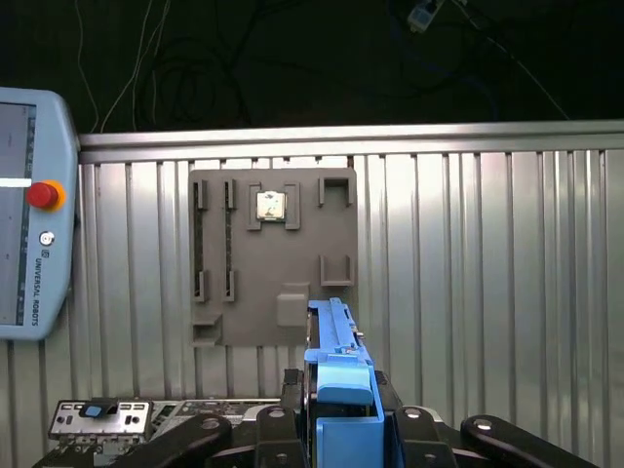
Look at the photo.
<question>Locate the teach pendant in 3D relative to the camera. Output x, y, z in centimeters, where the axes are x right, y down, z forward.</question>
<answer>(-33.3, -2.9, 44.8)</answer>
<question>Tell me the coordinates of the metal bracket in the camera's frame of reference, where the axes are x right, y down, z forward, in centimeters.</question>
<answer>(-19.2, 15.8, 34.3)</answer>
